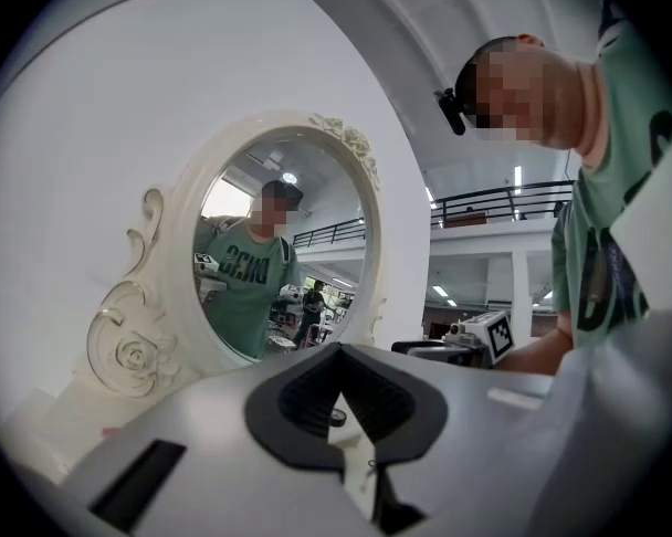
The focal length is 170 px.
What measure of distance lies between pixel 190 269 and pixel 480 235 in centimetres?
337.7

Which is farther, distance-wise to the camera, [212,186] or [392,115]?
[392,115]

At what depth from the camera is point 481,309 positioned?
17.736 feet

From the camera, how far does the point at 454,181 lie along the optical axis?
4267 mm

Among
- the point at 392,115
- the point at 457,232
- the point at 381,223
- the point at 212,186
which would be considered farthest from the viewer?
the point at 457,232

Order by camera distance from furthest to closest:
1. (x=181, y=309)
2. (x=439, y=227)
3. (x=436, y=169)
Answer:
1. (x=436, y=169)
2. (x=439, y=227)
3. (x=181, y=309)

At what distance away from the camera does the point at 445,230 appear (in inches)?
107.34

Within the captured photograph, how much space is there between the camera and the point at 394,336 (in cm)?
62.1

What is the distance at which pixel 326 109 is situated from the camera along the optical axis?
0.357m

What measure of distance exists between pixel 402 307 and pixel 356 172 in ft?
1.846

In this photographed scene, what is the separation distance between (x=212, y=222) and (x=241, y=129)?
0.179 m

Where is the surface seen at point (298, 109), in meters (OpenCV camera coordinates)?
(-0.089, -0.379, 0.300)

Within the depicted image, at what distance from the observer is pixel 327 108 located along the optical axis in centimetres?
36.1

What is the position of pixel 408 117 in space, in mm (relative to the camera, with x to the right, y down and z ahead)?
(1926, -3973, 3256)

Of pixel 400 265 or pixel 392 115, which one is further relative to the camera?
pixel 392 115

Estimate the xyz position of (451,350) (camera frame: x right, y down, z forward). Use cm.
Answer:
(16.5, 11.9, 19.9)

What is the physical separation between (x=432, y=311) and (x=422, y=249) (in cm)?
662.6

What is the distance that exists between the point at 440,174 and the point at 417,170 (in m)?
4.769

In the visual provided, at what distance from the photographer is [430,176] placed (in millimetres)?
4461

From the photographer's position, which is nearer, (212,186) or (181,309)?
(181,309)

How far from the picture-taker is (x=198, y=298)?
206 millimetres

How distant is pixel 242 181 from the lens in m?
0.267

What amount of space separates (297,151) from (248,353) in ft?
1.511
